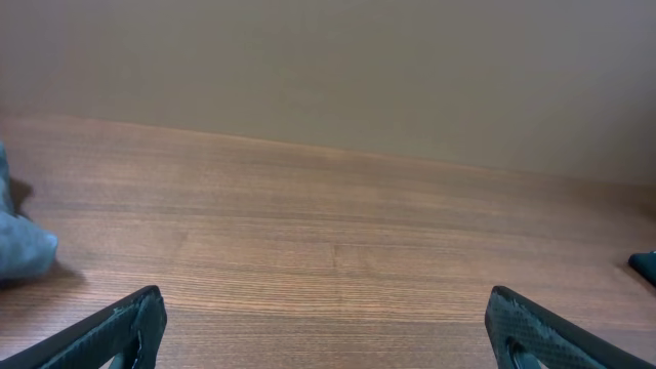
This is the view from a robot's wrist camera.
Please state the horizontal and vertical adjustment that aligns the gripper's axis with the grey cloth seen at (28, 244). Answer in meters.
left by 0.228 meters, down by 0.079 meters
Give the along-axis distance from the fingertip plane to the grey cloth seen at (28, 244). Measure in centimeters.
13.4 centimeters
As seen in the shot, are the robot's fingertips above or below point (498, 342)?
above
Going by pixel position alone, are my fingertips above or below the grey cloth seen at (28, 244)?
below
